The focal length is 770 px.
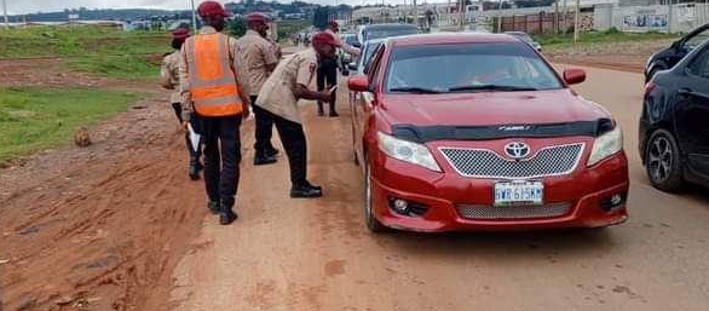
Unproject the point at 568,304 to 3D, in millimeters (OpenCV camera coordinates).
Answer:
(1236, 863, 4517)

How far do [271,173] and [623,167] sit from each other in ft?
14.6

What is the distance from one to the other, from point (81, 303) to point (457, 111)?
289cm

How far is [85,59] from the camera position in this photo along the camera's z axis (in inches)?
1243

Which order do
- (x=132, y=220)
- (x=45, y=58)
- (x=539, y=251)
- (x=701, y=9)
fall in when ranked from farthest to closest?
(x=701, y=9) > (x=45, y=58) > (x=132, y=220) > (x=539, y=251)

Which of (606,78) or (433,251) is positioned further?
(606,78)

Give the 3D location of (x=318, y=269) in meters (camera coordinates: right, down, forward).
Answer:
(-0.24, 0.77, 5.25)

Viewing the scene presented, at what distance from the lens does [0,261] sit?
559 centimetres

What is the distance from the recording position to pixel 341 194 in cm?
769

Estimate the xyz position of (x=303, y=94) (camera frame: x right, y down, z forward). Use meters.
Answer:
(-0.50, -0.58, 7.45)

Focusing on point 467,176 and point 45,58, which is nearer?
point 467,176

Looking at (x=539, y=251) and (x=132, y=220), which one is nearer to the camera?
(x=539, y=251)

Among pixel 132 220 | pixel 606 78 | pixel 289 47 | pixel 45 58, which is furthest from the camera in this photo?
pixel 289 47

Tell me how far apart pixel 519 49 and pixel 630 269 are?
8.40ft

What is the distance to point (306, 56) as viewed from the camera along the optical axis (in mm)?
7489

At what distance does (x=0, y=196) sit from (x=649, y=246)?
20.7 feet

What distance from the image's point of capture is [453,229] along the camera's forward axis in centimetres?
531

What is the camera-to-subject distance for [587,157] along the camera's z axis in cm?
537

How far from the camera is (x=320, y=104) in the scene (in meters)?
15.5

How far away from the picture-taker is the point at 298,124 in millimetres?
7449

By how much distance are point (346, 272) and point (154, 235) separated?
1.91 m

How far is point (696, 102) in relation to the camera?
6854 mm

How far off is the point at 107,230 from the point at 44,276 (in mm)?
1240
